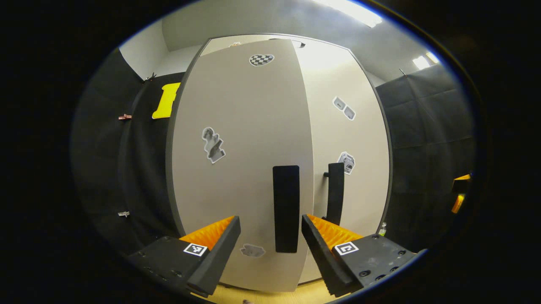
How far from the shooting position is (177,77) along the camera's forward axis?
0.657 metres

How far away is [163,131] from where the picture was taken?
0.614 metres

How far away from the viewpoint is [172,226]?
580 millimetres

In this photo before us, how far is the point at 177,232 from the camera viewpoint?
583mm

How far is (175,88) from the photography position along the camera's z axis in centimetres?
64.4
